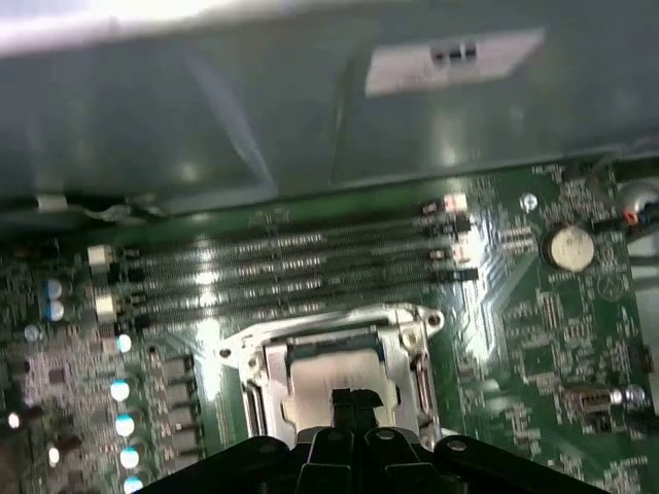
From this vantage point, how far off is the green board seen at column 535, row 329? 0.186 m.
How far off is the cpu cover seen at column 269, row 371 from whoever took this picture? 0.175 m.
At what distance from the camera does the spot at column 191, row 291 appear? 0.180 m.
